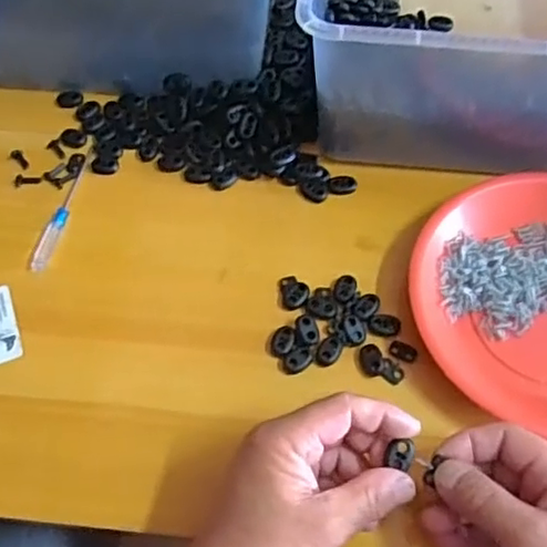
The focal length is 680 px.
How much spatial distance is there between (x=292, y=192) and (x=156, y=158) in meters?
0.112

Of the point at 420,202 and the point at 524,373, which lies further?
the point at 420,202

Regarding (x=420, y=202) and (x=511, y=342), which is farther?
(x=420, y=202)

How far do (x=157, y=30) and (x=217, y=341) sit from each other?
0.286m

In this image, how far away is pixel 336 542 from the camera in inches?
13.35

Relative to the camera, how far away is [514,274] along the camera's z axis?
1.565 ft

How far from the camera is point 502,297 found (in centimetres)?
46.8

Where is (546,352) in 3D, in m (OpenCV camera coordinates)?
(0.181, 0.052, 0.456)

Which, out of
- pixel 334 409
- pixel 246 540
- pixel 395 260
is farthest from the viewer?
pixel 395 260

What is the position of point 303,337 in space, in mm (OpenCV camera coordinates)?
(20, 43, 457)

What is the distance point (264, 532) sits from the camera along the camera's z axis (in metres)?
0.333

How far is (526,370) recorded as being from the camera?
1.476 feet

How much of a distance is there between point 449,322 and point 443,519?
13.3 centimetres

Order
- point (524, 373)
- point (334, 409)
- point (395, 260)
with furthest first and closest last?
point (395, 260), point (524, 373), point (334, 409)

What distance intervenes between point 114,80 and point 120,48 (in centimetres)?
3.4

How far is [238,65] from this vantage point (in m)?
0.545

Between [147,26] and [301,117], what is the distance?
0.167 metres

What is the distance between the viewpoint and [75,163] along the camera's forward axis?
1.779 feet

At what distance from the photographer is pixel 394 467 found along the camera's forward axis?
1.228 ft

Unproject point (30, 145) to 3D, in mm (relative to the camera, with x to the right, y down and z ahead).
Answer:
(-197, -104, 551)

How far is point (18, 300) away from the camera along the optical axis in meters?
0.483

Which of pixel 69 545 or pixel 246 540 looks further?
pixel 69 545

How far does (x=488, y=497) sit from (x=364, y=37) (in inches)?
10.42
